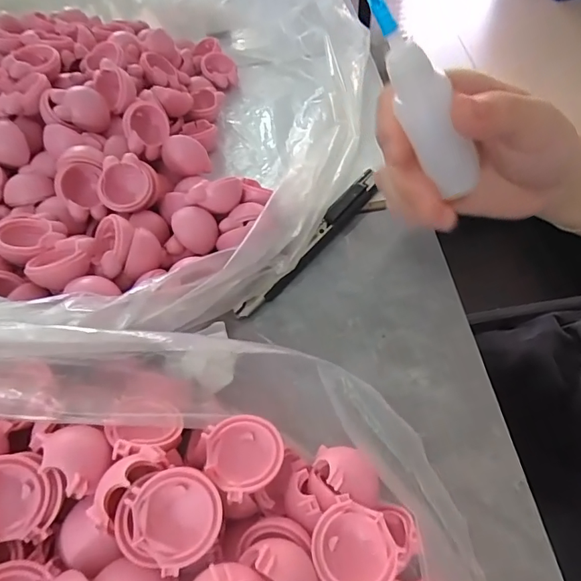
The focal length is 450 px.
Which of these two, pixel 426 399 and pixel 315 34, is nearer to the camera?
pixel 426 399

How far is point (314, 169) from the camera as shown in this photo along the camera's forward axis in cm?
29.1

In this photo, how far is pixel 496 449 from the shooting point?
0.675 feet

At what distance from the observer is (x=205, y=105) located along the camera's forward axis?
345mm

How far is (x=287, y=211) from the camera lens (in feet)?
0.88

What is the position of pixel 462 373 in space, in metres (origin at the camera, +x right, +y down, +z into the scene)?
(0.086, 0.041, 0.227)

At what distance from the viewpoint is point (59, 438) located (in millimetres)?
172

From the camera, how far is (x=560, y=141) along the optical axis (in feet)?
0.66

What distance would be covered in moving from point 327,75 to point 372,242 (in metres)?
0.16

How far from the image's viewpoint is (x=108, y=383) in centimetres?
19.6

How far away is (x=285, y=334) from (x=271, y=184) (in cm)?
11.4

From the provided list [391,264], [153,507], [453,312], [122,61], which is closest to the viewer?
[153,507]

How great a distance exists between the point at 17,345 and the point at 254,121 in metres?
0.24

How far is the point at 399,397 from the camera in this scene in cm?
22.5

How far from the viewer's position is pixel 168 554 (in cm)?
15.5

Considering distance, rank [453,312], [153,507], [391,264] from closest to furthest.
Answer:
[153,507], [453,312], [391,264]

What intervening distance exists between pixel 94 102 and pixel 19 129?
4.7cm

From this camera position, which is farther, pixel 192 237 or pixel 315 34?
pixel 315 34

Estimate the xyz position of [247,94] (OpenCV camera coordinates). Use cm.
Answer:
(-3.5, -16.1, 37.1)

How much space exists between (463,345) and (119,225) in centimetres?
18.7

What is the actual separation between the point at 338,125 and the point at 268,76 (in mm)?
105

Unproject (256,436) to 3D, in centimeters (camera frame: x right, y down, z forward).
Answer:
(-1.4, 5.8, 18.2)

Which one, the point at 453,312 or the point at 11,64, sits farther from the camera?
the point at 11,64
